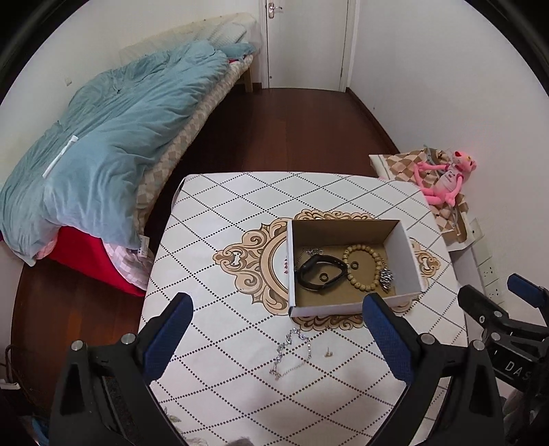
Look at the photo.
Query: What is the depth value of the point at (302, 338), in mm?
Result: 265 mm.
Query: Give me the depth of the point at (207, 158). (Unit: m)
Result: 1.204 m.
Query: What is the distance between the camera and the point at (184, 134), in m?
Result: 0.595 m.
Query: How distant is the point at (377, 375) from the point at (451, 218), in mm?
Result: 776 mm.
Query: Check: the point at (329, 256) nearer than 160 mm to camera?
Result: No.
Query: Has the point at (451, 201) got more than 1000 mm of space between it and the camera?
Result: No.
